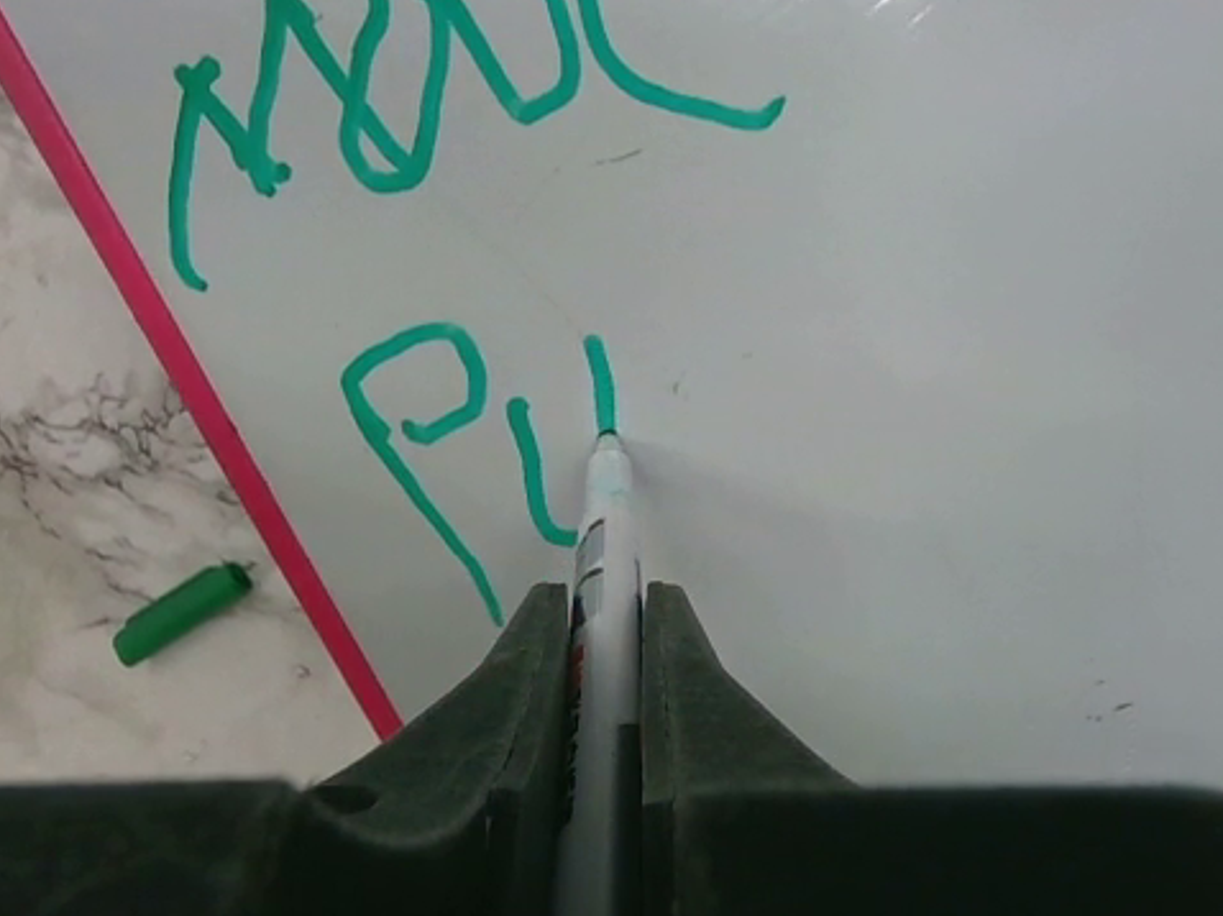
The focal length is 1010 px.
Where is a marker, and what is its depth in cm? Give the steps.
Pixel: (221, 587)
Edges: (116, 650), (244, 570)
Size in the image = √((244 - 116)² + (650 - 570)²) = 151 px
Physical size ≈ 4.3 cm
Depth = focal length · physical size / size in the image = 1010 · 4.3 / 151 = 28.8 cm
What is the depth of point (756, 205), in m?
0.166
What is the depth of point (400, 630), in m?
0.197
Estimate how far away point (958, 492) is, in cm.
19.1
